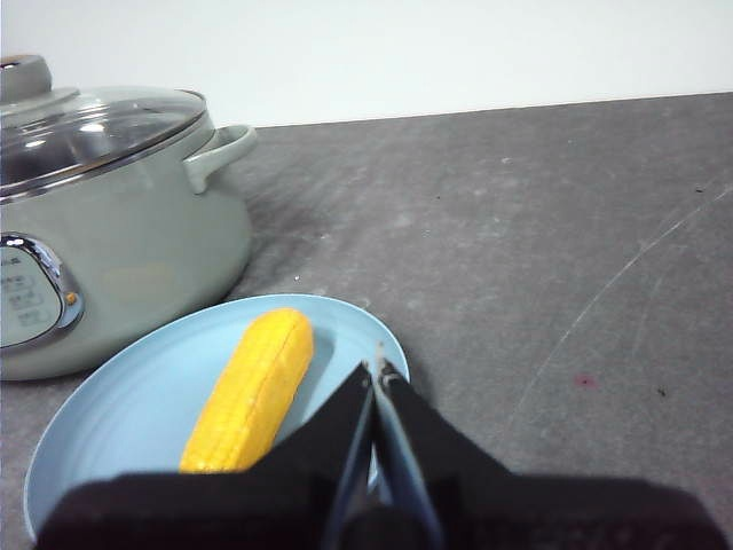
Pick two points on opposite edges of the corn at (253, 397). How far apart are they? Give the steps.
Physical size: about 4.0 cm
Opposite edges: (218, 381), (286, 413)
Size in the image = sqrt((286 - 218)^2 + (413 - 381)^2) = 75 px
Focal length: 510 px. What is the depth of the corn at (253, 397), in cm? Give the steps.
Distance = focal length * physical size / size in the image = 510 * 4.0 / 75 = 27.2 cm
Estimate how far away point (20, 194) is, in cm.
28.4
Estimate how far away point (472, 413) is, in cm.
28.0
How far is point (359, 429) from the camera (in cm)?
9.7
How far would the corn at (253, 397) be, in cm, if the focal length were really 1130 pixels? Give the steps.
Distance = focal length * physical size / size in the image = 1130 * 4.0 / 75 = 60.3 cm
